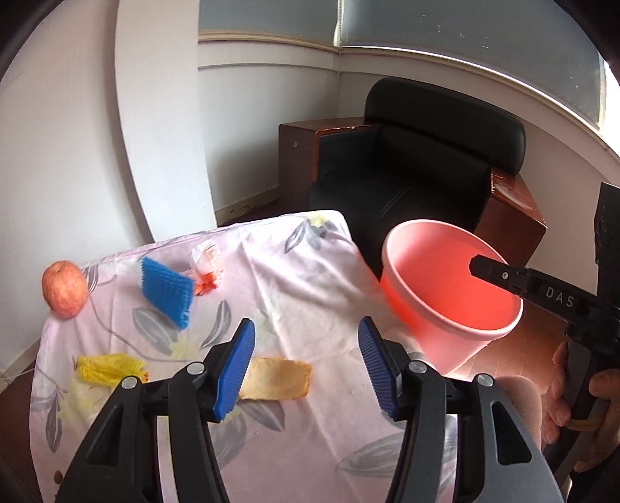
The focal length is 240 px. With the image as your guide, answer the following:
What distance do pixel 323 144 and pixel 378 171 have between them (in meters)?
0.296

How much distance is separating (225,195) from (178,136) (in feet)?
1.787

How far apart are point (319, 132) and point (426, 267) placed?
545 millimetres

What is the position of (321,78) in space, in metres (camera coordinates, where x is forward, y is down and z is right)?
(1.111, -1.093, 0.082)

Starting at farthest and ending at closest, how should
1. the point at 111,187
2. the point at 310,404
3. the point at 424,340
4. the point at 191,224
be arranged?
the point at 191,224 → the point at 111,187 → the point at 424,340 → the point at 310,404

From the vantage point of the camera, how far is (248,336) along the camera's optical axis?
0.108m

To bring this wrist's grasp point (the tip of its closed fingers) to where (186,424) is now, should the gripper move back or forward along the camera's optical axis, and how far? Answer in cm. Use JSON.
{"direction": "back", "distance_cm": 8.3}

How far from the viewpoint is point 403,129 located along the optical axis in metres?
0.909

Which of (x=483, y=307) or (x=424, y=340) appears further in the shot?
(x=483, y=307)

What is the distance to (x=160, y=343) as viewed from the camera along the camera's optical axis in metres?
0.215

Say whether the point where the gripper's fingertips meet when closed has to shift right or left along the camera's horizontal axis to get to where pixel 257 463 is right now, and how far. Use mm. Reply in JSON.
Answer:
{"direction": "left", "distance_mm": 40}

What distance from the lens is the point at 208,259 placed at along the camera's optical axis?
0.261 m

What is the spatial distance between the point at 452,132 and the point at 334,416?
109.2 cm

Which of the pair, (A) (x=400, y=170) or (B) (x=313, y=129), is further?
(A) (x=400, y=170)

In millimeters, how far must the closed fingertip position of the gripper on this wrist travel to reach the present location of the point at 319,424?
112

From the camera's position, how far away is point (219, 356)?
0.084 meters

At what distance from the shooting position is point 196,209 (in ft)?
2.720

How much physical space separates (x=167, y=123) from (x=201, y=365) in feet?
2.603

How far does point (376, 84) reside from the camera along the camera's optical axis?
36.02 inches

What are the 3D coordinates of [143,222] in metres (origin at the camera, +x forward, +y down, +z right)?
(0.776, -0.159, -0.647)

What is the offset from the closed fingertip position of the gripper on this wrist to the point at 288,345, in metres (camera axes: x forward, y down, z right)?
(0.099, 0.048, -0.019)

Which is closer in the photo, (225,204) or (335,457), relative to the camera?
(335,457)

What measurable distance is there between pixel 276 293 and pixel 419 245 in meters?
0.248

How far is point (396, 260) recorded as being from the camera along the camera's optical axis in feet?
1.195

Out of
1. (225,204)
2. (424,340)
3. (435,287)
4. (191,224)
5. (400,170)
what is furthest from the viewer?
(225,204)

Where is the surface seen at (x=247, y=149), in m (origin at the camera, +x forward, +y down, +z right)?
(1.096, -0.576, -0.306)

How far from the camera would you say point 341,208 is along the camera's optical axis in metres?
0.726
